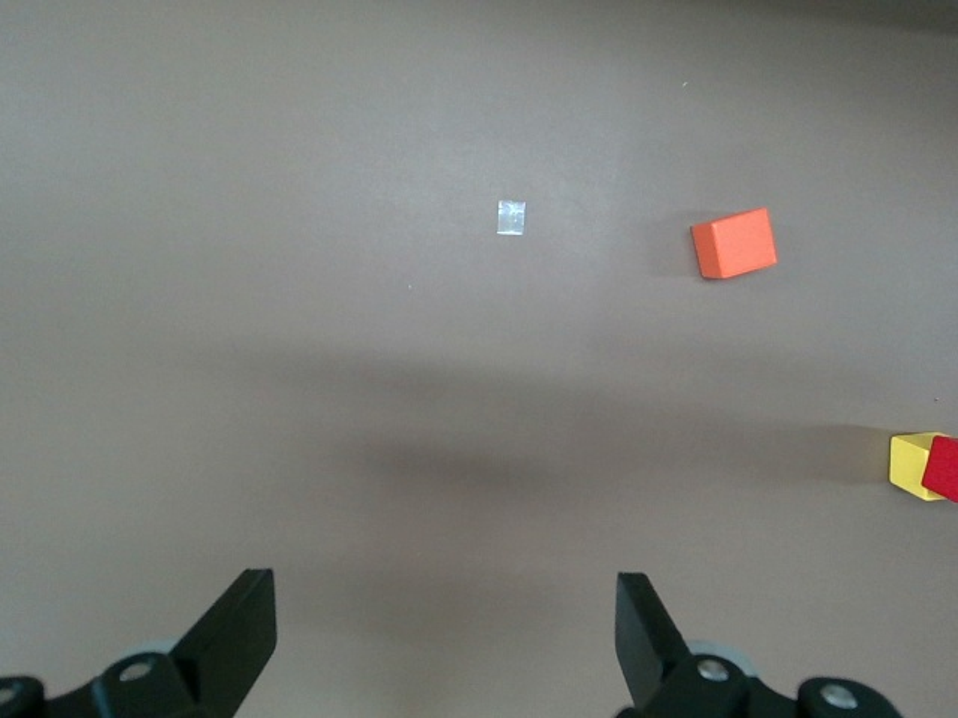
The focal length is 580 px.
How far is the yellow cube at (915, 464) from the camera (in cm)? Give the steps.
Real span: about 5.9 cm
Edge pixels: (915, 434), (917, 495)
Span in the image = sqrt((917 - 915)^2 + (495 - 434)^2) = 61 px
Distance = focal length * real span / span in the image = 580 * 5.9 / 61 = 56.1 cm
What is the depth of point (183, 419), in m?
0.56
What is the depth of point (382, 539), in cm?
58.9
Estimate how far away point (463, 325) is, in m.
0.55
